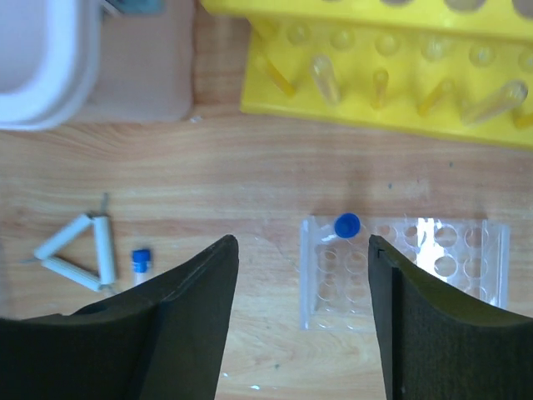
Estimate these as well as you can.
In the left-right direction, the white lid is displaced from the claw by 23 centimeters left.
